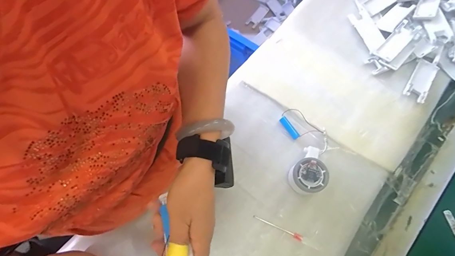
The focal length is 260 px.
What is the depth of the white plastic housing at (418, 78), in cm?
53.3
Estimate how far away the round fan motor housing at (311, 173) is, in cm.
45.9
